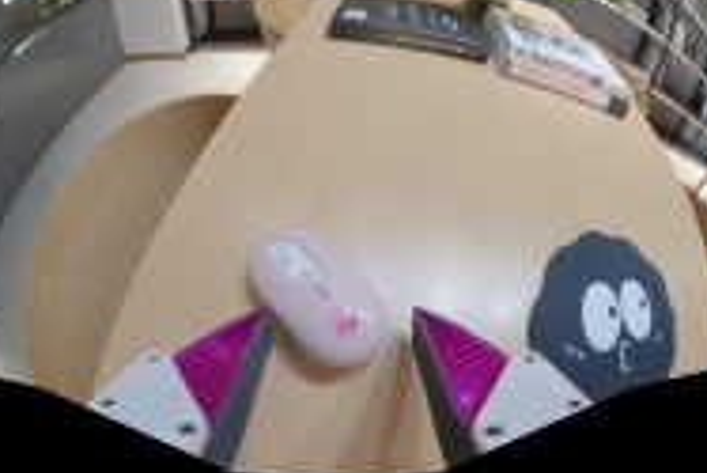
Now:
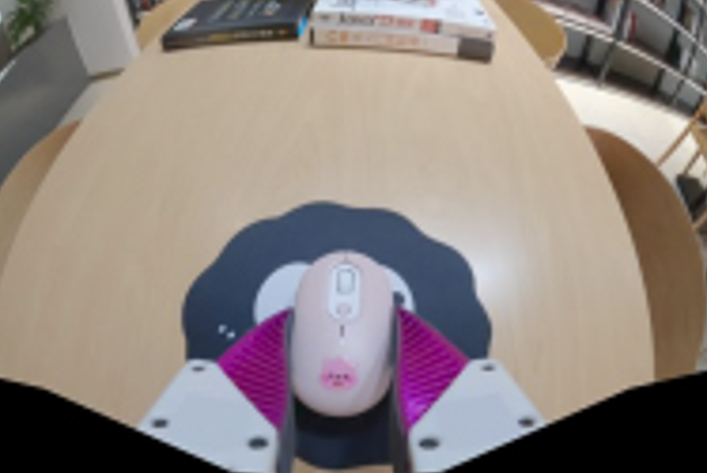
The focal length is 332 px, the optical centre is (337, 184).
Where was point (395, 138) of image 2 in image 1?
[605, 179]
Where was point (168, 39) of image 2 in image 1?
[337, 26]
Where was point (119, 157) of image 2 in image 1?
[349, 157]
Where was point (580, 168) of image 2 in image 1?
[684, 213]
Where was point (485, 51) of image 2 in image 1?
[622, 109]
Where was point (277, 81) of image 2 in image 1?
[497, 105]
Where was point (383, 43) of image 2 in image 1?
[560, 87]
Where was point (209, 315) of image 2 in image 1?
[552, 339]
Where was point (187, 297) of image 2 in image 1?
[528, 326]
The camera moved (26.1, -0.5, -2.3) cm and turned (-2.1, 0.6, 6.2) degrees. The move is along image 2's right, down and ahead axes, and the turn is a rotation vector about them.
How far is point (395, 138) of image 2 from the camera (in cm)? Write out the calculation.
Same point in image 1: (605, 179)
Lens distortion: too large to triangulate
Estimated depth ~ 32.7 cm
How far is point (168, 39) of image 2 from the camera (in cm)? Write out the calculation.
Same point in image 1: (337, 26)
Lens distortion: too large to triangulate
Estimated depth ~ 47.1 cm
